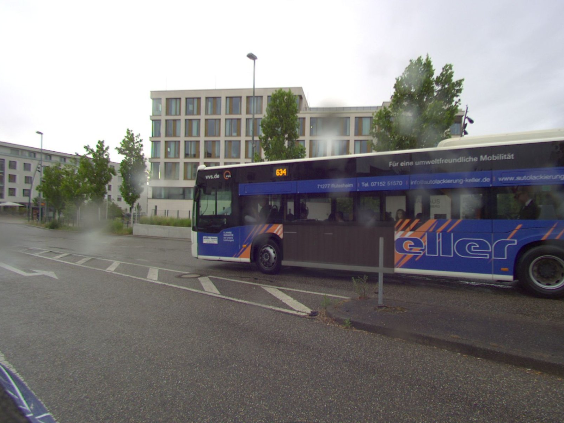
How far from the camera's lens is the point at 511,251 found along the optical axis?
634 cm

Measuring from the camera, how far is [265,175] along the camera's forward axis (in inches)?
348

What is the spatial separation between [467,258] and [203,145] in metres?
51.4

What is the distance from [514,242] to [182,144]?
176 feet

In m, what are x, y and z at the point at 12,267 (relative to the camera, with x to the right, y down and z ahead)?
(-8.10, 1.62, 10.84)

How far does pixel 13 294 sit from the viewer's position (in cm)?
707

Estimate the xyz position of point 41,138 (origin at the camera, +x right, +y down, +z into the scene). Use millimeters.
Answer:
(-26053, -7717, 38951)

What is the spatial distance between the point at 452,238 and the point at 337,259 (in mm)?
2447

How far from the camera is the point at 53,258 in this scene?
12791 mm

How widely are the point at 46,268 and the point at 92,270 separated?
1.64 meters

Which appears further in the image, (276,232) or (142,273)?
(142,273)

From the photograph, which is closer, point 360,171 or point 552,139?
point 552,139

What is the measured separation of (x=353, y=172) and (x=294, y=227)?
1896 mm

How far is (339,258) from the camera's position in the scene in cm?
792

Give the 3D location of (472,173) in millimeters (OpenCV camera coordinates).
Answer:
(3685, -715, 6668)

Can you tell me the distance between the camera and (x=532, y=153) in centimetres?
621

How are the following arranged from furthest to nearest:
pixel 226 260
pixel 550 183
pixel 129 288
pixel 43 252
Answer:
pixel 129 288 > pixel 43 252 > pixel 226 260 > pixel 550 183

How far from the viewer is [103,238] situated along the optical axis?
23.4m

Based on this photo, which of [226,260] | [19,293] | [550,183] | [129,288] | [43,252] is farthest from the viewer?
[129,288]

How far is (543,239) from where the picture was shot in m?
6.10

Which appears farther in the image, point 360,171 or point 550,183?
point 360,171

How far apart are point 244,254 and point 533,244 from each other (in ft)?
20.4

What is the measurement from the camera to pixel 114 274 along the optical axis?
9.21 metres
